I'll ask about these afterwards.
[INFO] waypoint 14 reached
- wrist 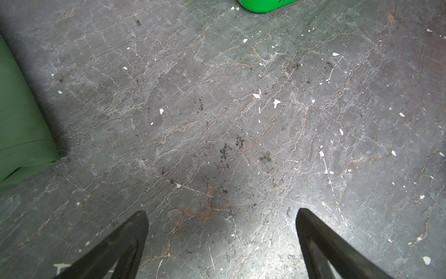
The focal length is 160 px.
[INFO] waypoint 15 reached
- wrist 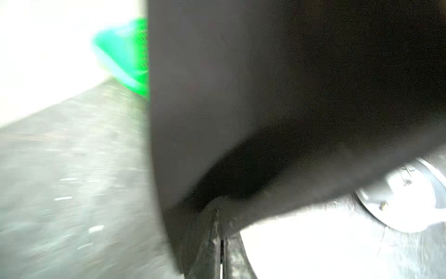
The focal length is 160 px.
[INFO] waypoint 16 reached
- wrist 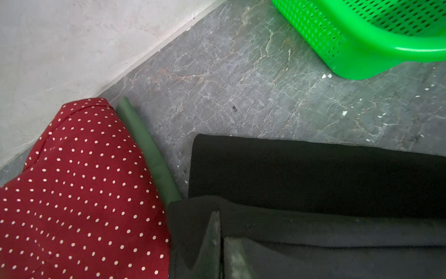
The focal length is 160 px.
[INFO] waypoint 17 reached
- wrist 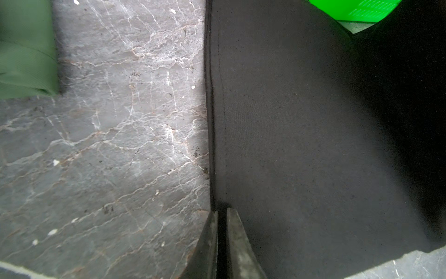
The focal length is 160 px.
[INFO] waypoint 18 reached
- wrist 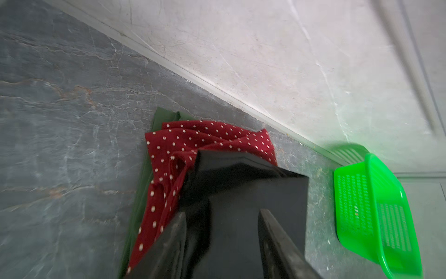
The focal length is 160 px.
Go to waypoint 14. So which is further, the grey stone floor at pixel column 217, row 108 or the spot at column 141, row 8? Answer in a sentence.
The spot at column 141, row 8 is deeper.
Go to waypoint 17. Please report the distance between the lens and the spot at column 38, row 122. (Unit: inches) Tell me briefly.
3.7 in or so.
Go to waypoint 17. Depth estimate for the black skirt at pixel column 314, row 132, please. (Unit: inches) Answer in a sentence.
It's roughly 5.1 in from the lens.
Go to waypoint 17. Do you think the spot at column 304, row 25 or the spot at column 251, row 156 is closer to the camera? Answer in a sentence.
It's the spot at column 251, row 156.
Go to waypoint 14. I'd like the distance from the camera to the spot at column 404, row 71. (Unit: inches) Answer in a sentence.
The camera is 8.1 in from the spot at column 404, row 71.
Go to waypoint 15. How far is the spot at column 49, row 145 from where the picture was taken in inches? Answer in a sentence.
Its depth is about 10.5 in.
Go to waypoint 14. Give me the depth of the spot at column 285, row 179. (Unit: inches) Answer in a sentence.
It's 6.3 in away.
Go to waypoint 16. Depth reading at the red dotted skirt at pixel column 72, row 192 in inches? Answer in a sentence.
Its depth is about 6.6 in.
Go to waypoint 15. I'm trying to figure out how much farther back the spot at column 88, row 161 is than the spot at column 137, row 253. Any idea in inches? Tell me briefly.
Roughly 2.8 in farther from the camera.
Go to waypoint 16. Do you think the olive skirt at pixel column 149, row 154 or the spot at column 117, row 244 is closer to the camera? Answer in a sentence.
The spot at column 117, row 244 is closest.
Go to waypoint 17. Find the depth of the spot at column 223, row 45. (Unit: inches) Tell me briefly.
Looks like 5.5 in.
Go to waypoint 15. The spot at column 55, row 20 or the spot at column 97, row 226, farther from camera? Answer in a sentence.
That would be the spot at column 55, row 20.
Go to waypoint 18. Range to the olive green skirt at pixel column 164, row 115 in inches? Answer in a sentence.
That's 8.6 in.
